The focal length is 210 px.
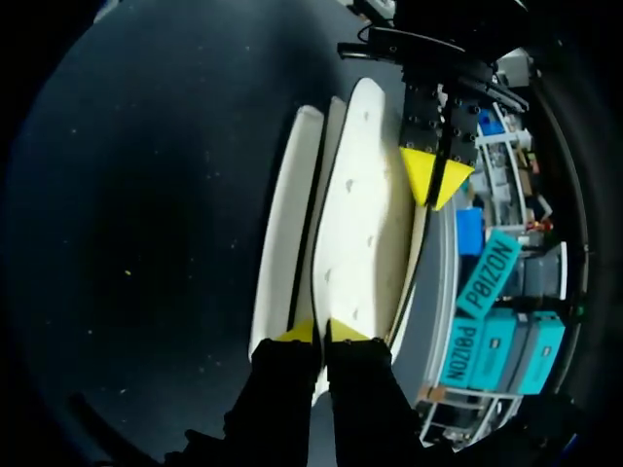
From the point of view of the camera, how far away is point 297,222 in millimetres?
134

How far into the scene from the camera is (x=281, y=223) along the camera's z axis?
13.5cm

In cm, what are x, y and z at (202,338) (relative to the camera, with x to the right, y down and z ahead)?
(-7.0, 5.6, 9.7)

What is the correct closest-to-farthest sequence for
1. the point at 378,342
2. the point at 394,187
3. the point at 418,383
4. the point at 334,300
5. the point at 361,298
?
the point at 378,342 → the point at 334,300 → the point at 361,298 → the point at 394,187 → the point at 418,383

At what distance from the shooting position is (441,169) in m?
0.120

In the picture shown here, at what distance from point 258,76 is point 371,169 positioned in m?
0.122

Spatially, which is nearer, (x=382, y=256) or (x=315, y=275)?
(x=315, y=275)

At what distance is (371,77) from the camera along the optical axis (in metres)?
0.261

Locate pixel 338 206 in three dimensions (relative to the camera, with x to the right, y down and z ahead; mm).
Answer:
(8, -18, 107)

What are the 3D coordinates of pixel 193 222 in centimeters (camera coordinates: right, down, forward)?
(-7.1, -1.1, 9.8)

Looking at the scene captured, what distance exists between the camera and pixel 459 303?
2.280ft

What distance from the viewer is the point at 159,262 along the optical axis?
0.083 m

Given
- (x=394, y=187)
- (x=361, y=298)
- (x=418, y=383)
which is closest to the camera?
(x=361, y=298)

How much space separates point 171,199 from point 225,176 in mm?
36

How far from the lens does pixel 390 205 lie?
0.146 metres

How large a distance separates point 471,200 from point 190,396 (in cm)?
273.1

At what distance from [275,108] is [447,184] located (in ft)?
0.458

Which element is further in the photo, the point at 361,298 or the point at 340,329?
the point at 361,298

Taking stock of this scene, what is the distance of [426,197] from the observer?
0.127 metres

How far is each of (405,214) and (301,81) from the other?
160mm

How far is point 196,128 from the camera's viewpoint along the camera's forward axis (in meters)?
0.095

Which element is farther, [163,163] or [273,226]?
[273,226]

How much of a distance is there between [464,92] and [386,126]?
2.81 inches
